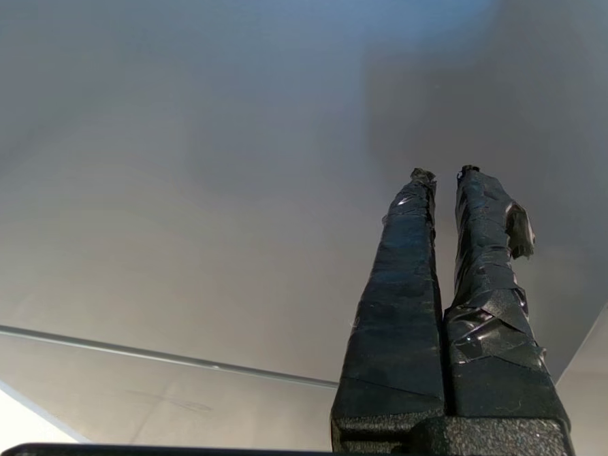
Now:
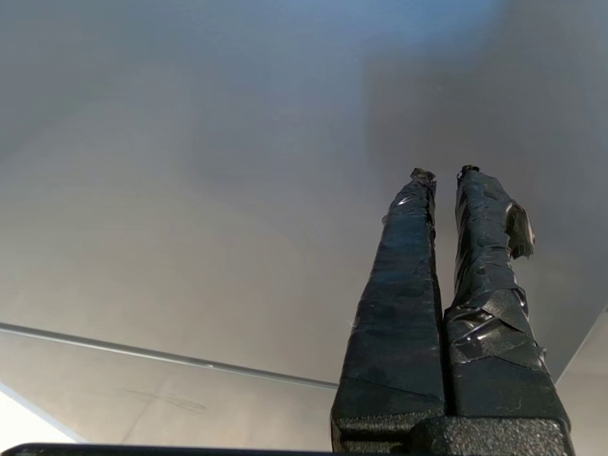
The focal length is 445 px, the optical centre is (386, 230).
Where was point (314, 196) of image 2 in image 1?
[311, 196]
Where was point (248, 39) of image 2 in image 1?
[241, 39]
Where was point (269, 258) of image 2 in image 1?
[268, 259]
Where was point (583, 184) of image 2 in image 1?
[580, 181]
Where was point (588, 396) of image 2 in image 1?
[591, 394]
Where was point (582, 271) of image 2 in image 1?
[581, 269]
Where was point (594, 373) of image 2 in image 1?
[597, 371]
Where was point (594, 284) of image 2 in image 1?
[594, 281]
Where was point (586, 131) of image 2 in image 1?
[583, 127]
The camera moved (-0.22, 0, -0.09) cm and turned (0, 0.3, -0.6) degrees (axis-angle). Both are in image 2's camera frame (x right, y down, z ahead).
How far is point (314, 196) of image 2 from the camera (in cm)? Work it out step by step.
Same point in image 1: (311, 196)
Lens distortion: small
Without the rotation = (311, 196) rotated by (0, -0.3, 0.6) degrees = (309, 195)
Parallax in x = 309 − 314 = -5 px, too small to triangulate
Depth by eye ≈ 21.0 cm
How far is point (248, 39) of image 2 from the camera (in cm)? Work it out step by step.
Same point in image 1: (241, 39)
Lens distortion: small
Without the rotation = (241, 39) rotated by (0, -0.3, 0.6) degrees = (240, 37)
Parallax in x = 240 − 248 = -8 px, too small to triangulate
Depth by eye ≈ 15.9 cm
